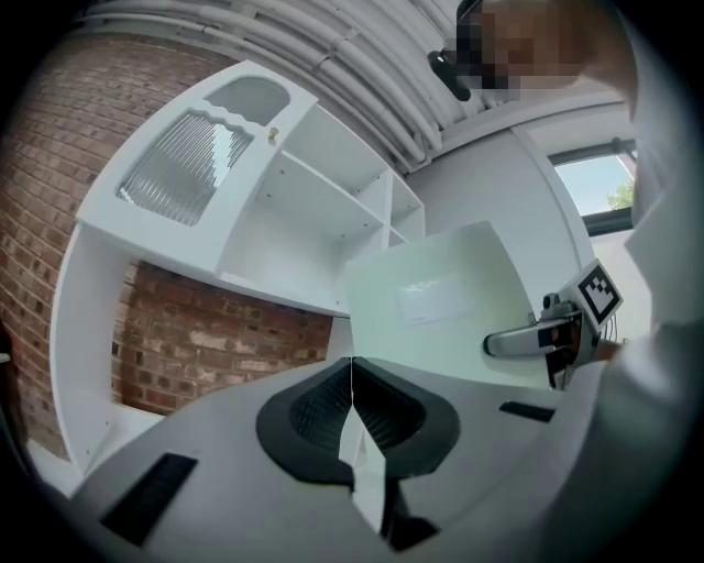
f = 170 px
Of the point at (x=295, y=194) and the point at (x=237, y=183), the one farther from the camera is the point at (x=295, y=194).
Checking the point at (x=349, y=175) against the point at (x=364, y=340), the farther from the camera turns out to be the point at (x=349, y=175).
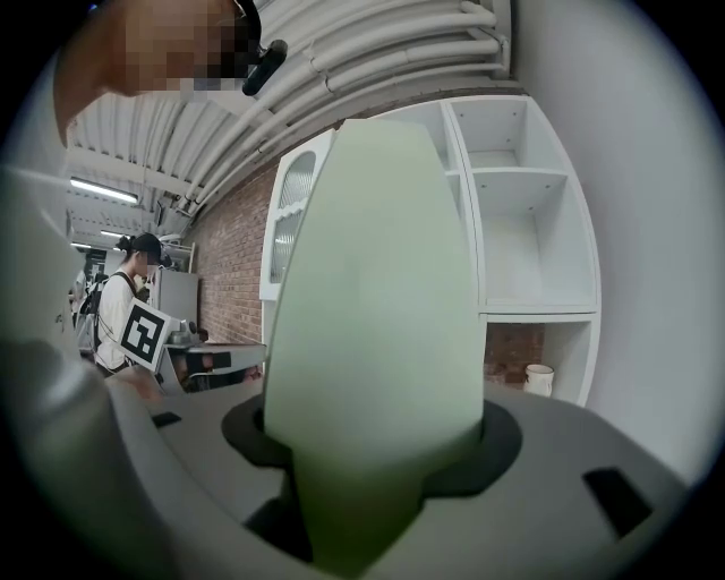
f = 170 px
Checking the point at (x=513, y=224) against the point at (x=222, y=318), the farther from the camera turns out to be the point at (x=222, y=318).
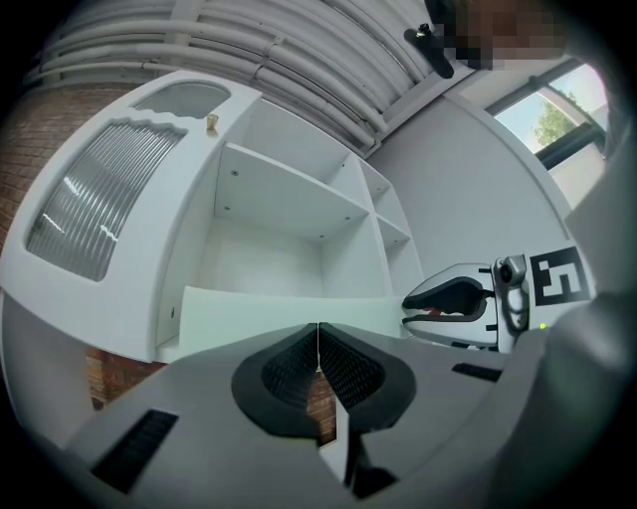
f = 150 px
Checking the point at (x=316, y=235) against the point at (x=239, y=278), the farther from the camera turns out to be the point at (x=316, y=235).
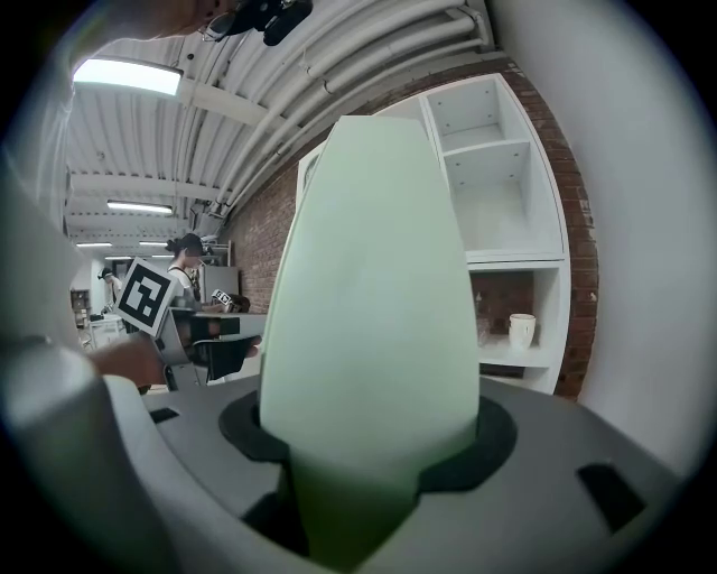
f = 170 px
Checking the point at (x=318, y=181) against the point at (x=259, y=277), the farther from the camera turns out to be the point at (x=259, y=277).
